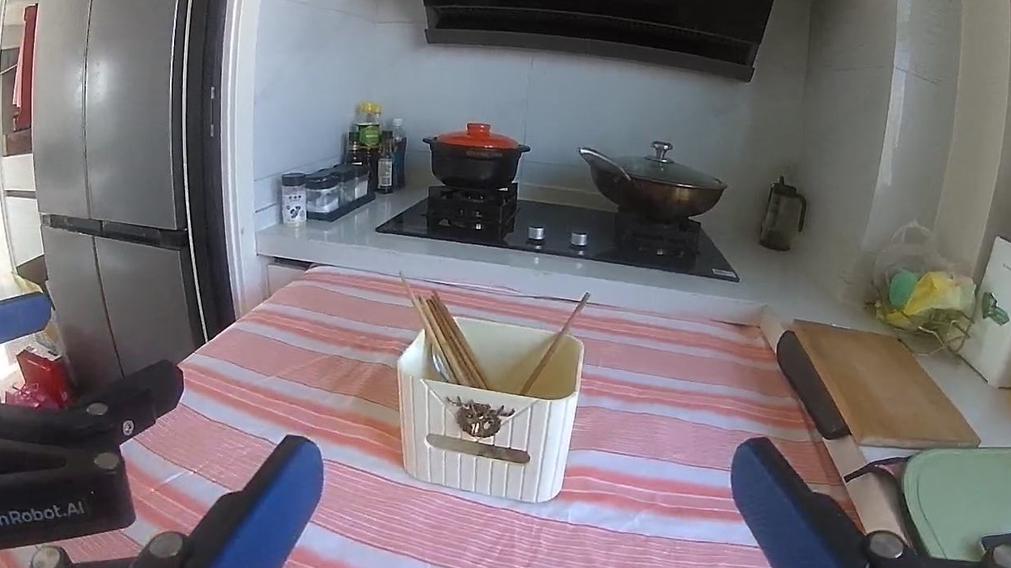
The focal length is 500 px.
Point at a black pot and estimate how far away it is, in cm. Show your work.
Location: (459, 163)
Endpoints: (431, 161), (517, 167)
Span in pixels = sqrt((517 - 431)^2 + (167 - 161)^2) = 86 px
True span ≈ 19.7 cm
Depth = focal length * true span / span in pixels = 500 * 19.7 / 86 = 114.5 cm
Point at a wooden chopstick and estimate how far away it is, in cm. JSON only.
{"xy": [526, 379], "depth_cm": 52.2}
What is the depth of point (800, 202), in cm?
114.0
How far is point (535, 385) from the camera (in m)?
0.50
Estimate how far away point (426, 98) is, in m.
1.35
